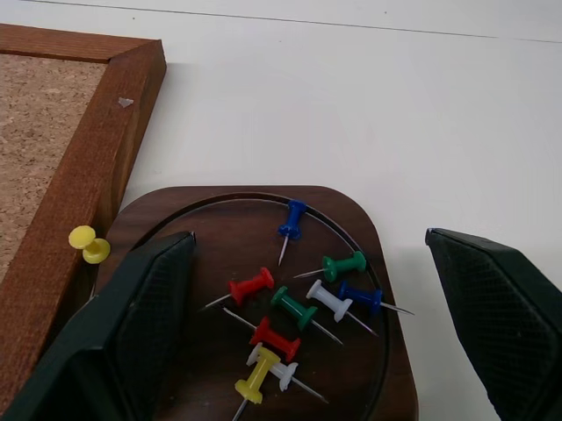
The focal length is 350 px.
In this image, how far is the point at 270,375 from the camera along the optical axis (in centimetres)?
10.0

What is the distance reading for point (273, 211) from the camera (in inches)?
5.09

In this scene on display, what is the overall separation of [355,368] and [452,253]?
0.046 meters

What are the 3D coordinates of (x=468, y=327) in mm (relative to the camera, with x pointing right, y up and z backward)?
(46, -28, -82)

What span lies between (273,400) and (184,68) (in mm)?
163

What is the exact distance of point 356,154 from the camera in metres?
0.166

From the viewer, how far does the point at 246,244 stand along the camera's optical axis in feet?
0.400

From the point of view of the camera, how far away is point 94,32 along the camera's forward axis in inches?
7.66

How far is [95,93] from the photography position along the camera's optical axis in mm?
145

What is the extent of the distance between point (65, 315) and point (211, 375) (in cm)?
4.7

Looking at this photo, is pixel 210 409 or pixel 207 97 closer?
pixel 210 409

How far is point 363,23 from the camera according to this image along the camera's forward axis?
233 mm

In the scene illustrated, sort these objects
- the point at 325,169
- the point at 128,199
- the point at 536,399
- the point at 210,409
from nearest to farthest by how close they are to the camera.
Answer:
1. the point at 536,399
2. the point at 210,409
3. the point at 128,199
4. the point at 325,169

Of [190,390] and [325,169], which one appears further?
[325,169]

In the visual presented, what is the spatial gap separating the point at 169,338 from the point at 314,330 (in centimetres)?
4.8

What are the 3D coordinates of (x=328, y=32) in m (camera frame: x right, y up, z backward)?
(0.033, 0.115, -0.222)

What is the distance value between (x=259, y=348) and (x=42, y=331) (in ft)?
0.198

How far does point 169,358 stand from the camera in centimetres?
7.9

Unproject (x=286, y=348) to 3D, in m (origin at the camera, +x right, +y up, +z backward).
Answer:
(0.003, -0.041, -0.103)

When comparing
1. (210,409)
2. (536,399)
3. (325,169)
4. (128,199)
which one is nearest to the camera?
(536,399)

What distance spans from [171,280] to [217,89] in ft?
0.406

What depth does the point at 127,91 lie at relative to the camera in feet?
0.483
